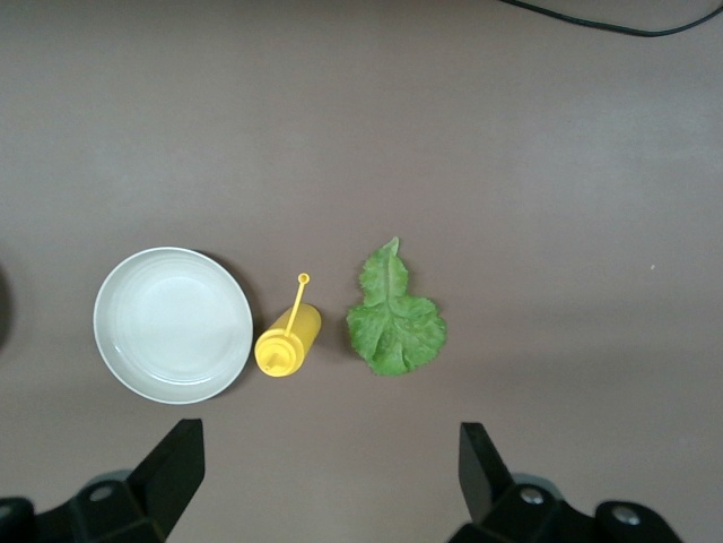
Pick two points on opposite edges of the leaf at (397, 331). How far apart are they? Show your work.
Actual size ≈ 13.9 cm
Opposite edges: (363, 270), (417, 366)
Apparent size = √((417 − 363)² + (366 − 270)²) = 110 px
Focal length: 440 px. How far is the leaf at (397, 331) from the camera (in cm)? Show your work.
Depth = focal length × actual size / apparent size = 440 × 13.9 / 110 = 55.6 cm
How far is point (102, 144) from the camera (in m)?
0.534
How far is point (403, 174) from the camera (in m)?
0.531
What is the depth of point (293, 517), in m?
0.589
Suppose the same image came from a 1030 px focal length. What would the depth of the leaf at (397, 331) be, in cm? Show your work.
Depth = focal length × actual size / apparent size = 1030 × 13.9 / 110 = 130.2 cm
